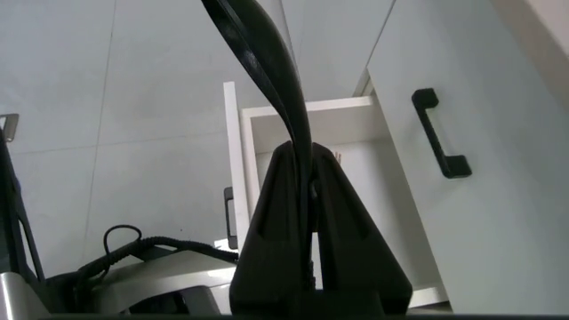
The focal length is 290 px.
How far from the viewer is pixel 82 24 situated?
1252 millimetres

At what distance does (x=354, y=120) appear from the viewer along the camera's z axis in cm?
52.0

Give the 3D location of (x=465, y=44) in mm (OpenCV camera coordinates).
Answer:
(169, -106, 259)

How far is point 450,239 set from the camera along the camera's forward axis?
31.1cm

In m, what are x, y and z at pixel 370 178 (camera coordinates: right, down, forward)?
(0.178, 0.034, 0.567)

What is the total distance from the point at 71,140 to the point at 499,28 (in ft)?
3.995

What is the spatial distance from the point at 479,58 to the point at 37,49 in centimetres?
157.7

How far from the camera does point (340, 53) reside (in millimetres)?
592

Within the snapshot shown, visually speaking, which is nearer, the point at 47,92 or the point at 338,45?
the point at 338,45

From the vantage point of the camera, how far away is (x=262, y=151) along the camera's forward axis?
0.581m

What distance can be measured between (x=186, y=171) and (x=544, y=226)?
90.9 centimetres

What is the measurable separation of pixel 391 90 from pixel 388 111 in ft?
0.105

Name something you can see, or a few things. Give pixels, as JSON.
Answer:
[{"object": "drawer", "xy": [233, 160]}, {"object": "spoon", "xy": [262, 62]}]

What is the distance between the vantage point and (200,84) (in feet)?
3.577

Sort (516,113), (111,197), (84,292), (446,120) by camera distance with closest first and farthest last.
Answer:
1. (516,113)
2. (446,120)
3. (84,292)
4. (111,197)

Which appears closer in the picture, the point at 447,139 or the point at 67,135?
the point at 447,139

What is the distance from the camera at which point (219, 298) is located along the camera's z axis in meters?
0.605

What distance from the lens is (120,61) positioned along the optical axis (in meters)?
1.156
